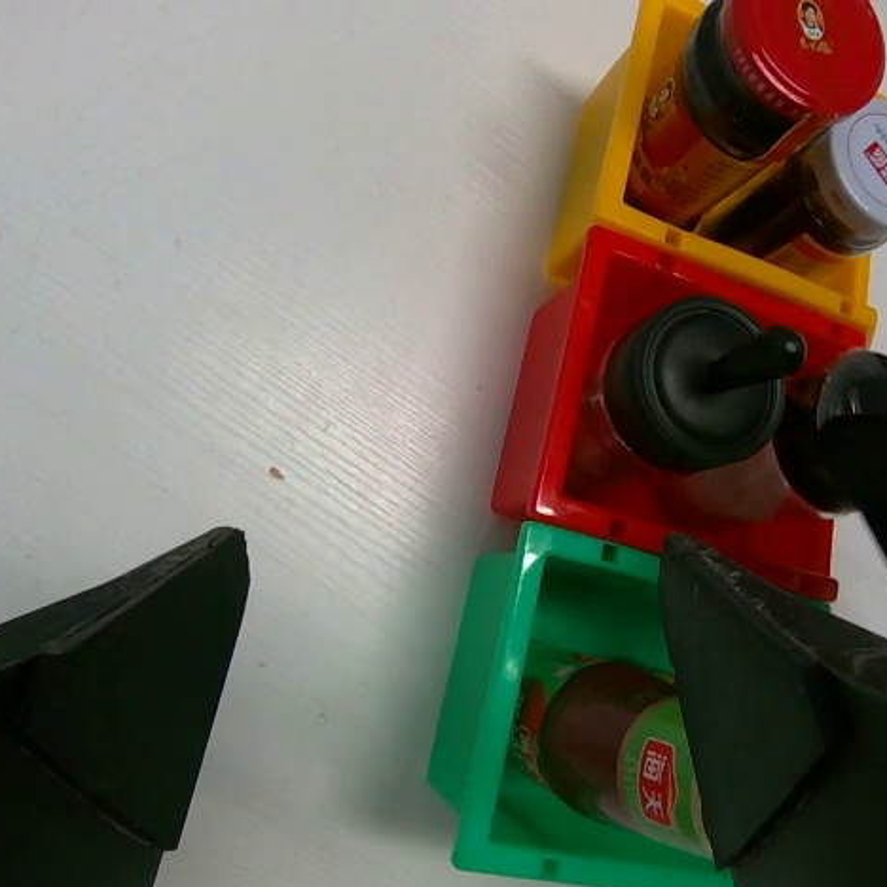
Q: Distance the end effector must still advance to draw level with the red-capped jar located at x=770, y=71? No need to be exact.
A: Around 18 cm forward.
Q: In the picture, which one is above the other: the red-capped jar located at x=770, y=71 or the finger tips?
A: The red-capped jar located at x=770, y=71 appears above the finger tips in the picture.
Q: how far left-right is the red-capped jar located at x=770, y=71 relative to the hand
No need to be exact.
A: Something like 10 cm to the right.
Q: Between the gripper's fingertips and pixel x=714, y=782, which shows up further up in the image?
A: The gripper's fingertips are further up in the image.
